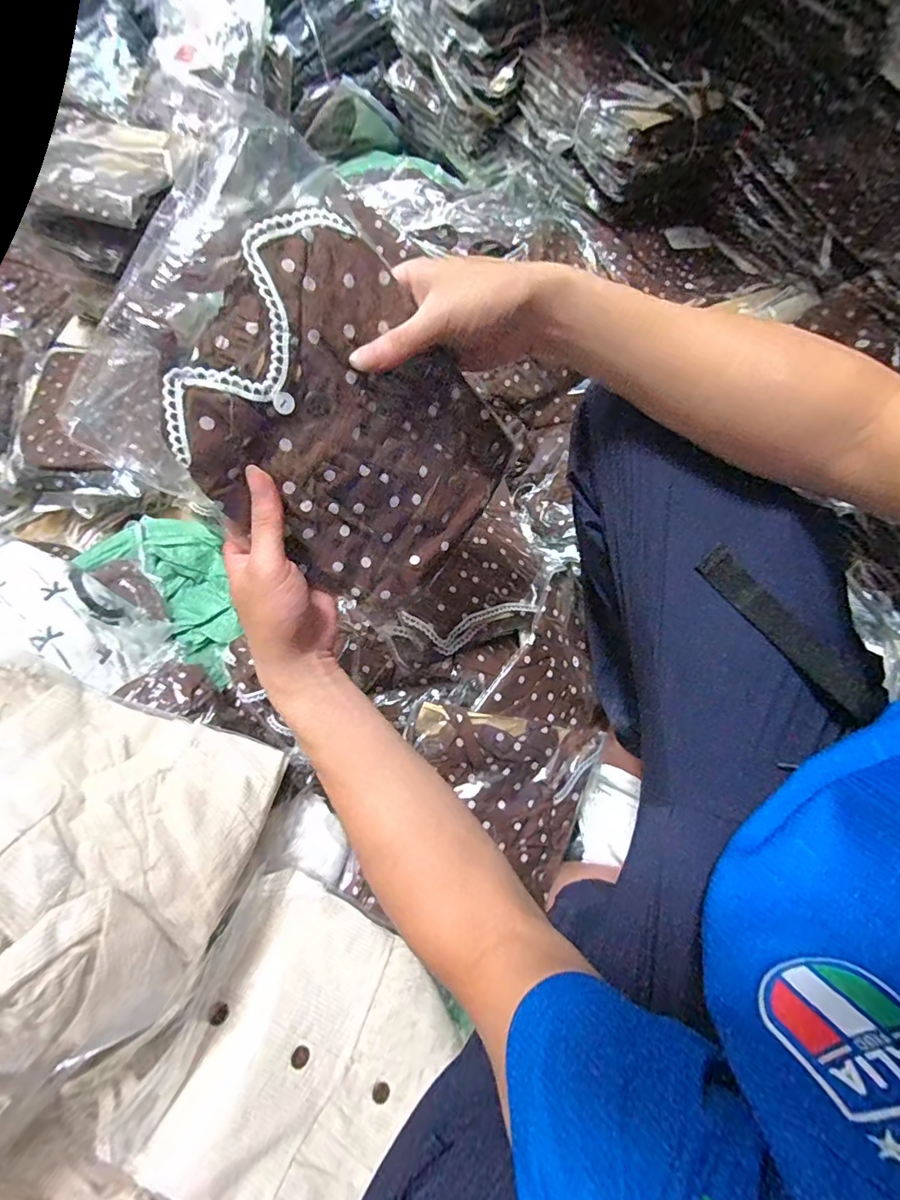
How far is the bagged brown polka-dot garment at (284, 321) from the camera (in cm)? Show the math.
Opposite edges: (131, 261), (503, 477)
True span ~ 29.2 cm
Span in the image = sqrt((503 - 131)**2 + (477 - 261)**2) = 430 px
Focal length ~ 500 px
Distance = focal length * true span / span in the image = 500 * 29.2 / 430 = 34.0 cm
